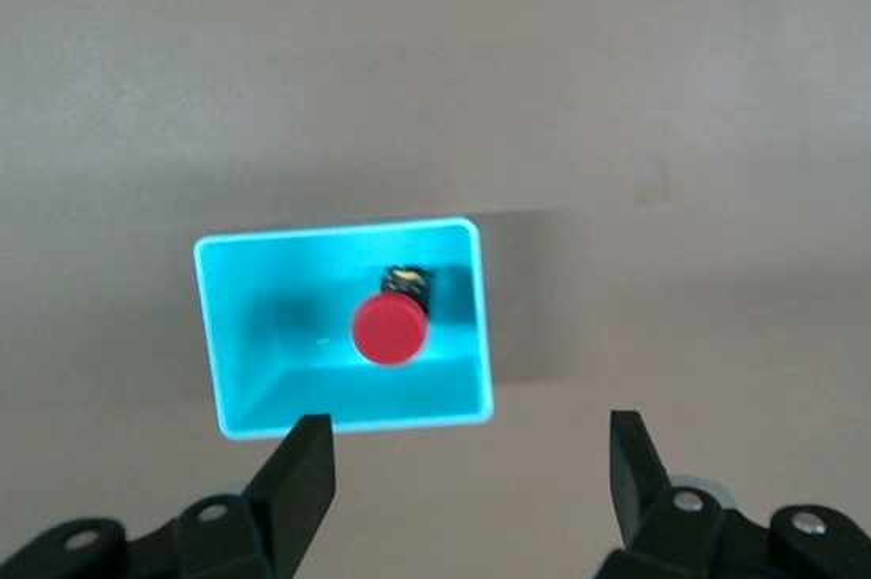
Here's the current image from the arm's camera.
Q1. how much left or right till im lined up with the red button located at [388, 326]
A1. Left 5.1 centimeters

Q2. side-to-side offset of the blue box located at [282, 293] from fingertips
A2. Left 13.2 centimeters

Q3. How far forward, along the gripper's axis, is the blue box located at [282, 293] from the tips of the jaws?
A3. 21.5 centimeters

